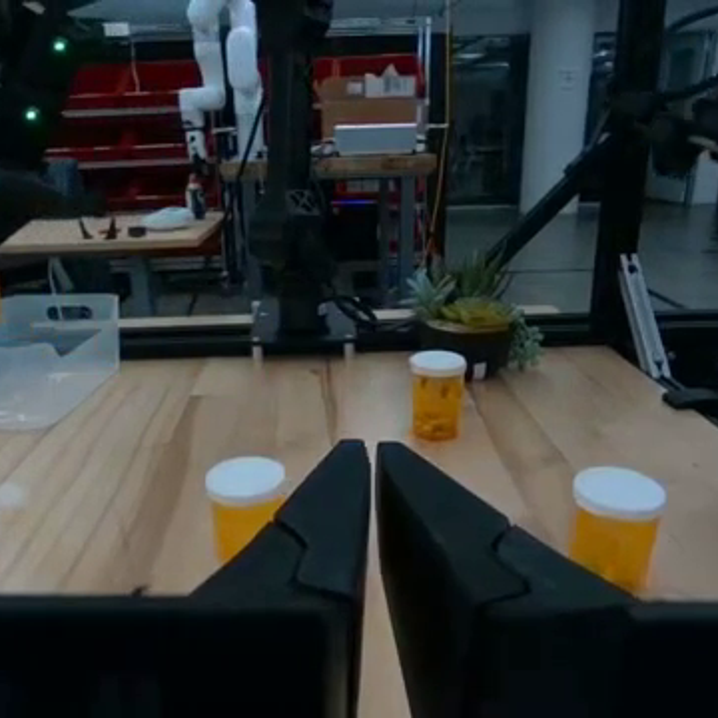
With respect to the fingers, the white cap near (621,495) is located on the right.
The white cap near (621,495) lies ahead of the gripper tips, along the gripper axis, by 198 millimeters.
